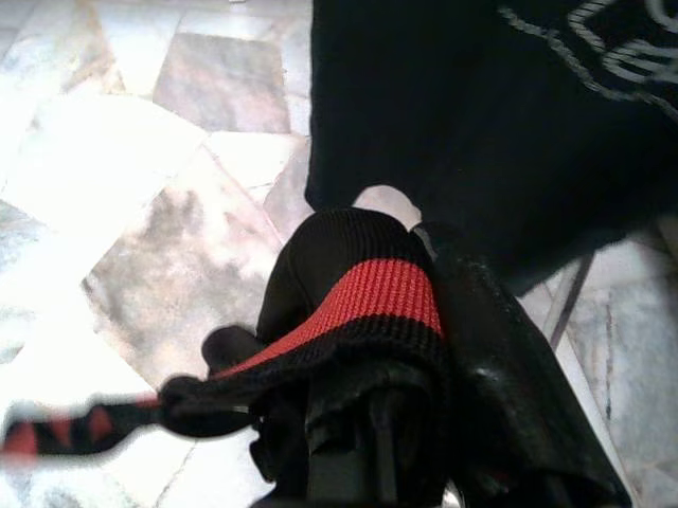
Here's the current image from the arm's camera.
Query: what depth is point x=611, y=365 at
Result: Roughly 30.2 inches.
Query: What's the depth of the marble floor at x=127, y=159 in this frame?
Result: Roughly 32.5 inches.
Query: ok so point x=322, y=492 and point x=375, y=175, which one is further away from the camera in this shot
Result: Point x=375, y=175.
Query: What distance separates point x=430, y=310 from the camera?
Result: Roughly 2.6 inches.
Query: Compute the norm of the vector from the marble floor at x=127, y=159 to point x=594, y=410.
Result: Roughly 38.0 inches.
Query: Compute the depth of point x=594, y=410 in camera coordinates.
Result: Roughly 29.0 inches.
Query: Work out how far point x=606, y=437 is from the camera's viewpoint.
Result: Roughly 28.4 inches.
